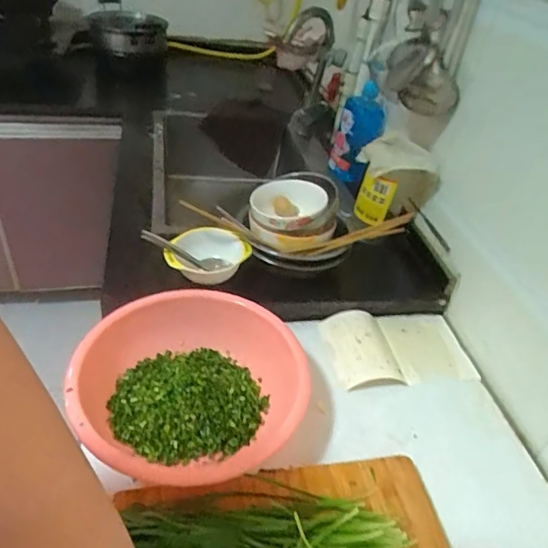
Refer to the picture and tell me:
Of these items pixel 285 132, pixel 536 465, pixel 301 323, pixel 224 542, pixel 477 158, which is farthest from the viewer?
pixel 285 132

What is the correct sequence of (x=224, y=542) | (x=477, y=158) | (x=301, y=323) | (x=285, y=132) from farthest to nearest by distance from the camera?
(x=285, y=132)
(x=301, y=323)
(x=477, y=158)
(x=224, y=542)

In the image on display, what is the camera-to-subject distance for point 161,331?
2.457 ft

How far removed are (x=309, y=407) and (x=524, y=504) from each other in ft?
0.98

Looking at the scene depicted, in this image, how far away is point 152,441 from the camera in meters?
0.62

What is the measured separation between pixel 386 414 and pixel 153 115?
1043 millimetres

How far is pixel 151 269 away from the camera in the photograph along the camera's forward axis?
0.90 metres

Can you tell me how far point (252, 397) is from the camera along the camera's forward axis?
680mm

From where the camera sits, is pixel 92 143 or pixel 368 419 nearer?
pixel 368 419

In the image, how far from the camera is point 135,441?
61.7 centimetres

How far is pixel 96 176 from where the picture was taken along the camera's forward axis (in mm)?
1491

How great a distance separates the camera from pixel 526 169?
727 mm

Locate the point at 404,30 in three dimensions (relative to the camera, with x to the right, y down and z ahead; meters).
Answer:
(0.241, -0.448, 0.893)

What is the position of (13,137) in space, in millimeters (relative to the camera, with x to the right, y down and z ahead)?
(-811, -425, 1510)

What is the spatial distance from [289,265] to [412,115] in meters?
0.38

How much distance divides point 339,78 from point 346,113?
0.757ft

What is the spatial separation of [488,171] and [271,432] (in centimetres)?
50.7

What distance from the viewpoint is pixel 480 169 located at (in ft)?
2.48

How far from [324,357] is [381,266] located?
0.21 meters

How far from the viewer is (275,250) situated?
78.6 centimetres

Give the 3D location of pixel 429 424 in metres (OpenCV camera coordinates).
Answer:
(0.220, 0.213, 0.687)

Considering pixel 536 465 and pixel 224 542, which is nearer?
pixel 224 542
